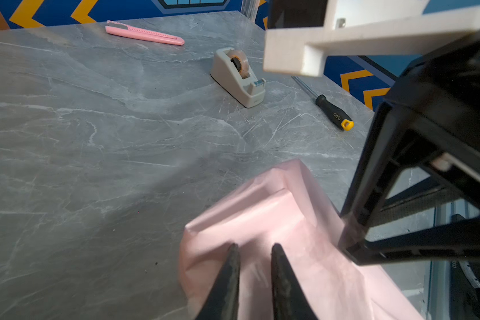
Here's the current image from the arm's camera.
Would moving the gripper rightward in the image take it from the beige tape dispenser at (231,72) toward the black-and-yellow screwdriver at (334,113)?
[1] yes [2] no
Answer: 1
If you traced a finger across the picture starting from its right side, would it hit the black-and-yellow screwdriver at (334,113) after the beige tape dispenser at (231,72)?
[1] no [2] yes
Answer: 1
